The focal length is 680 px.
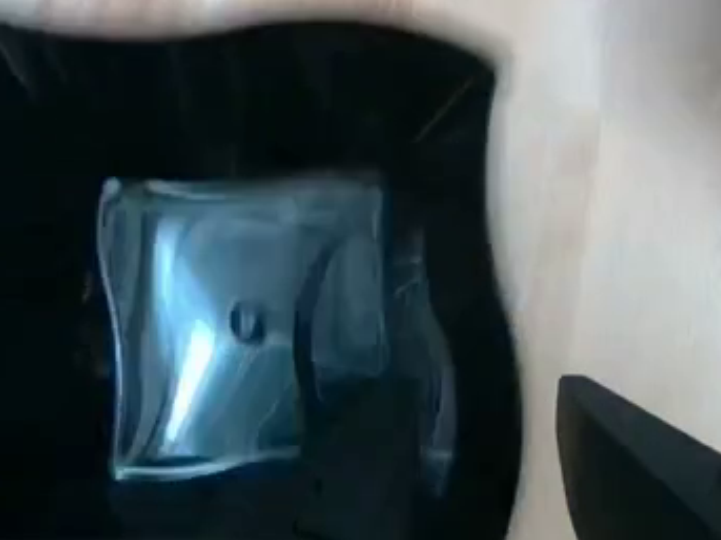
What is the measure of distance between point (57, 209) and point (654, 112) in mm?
124

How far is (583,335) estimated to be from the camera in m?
0.13

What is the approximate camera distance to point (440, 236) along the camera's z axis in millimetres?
137

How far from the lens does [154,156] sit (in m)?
0.14

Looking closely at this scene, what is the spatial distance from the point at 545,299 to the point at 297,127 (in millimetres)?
62

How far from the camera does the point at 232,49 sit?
14.7 centimetres

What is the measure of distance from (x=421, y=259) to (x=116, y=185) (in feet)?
0.20

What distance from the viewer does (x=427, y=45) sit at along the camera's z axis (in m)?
0.15

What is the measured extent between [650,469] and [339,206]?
0.277 feet

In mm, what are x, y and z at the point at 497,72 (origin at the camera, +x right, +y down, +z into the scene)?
(29, -42, 145)

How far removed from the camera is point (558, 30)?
147 millimetres

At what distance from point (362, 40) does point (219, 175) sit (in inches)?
1.65

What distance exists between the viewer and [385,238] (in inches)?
5.39

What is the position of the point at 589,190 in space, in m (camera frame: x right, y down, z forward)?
(0.048, -0.017, 0.138)

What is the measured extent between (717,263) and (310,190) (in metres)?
0.09

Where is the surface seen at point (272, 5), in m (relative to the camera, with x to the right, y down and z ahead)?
(-0.018, -0.056, 0.150)

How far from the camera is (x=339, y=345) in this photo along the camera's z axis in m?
0.13

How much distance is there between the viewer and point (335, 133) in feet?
0.47
